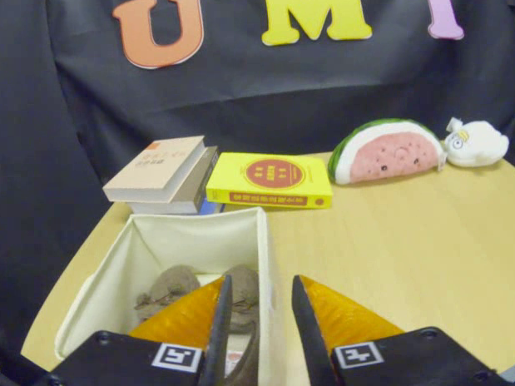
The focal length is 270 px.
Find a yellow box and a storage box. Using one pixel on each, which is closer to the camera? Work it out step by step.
Yellow box: pixel (258, 179), depth: about 58.1 cm
Storage box: pixel (221, 241), depth: about 32.4 cm
Depths: 32.4 < 58.1
Answer: storage box
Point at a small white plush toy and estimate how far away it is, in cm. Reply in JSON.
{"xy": [477, 145], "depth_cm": 54.5}
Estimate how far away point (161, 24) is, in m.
0.721
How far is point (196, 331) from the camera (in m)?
0.084
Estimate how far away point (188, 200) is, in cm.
50.4
